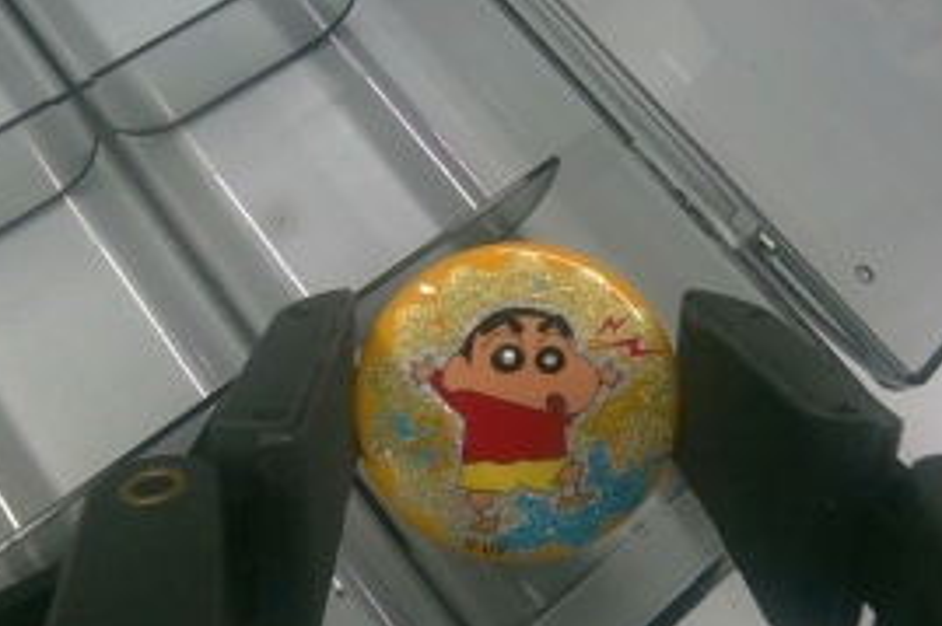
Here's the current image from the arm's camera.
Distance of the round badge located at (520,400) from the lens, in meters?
0.084 m

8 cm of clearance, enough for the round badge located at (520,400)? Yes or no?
Yes

